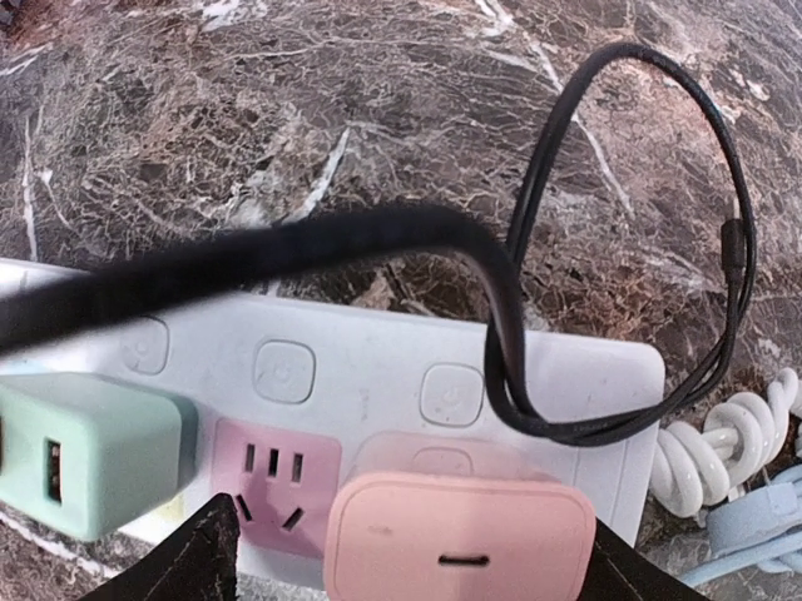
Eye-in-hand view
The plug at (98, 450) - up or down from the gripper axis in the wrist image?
Up

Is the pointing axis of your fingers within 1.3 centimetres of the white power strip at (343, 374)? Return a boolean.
False

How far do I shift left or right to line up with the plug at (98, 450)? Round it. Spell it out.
Left: five centimetres

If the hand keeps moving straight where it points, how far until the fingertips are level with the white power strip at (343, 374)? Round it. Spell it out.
Two centimetres

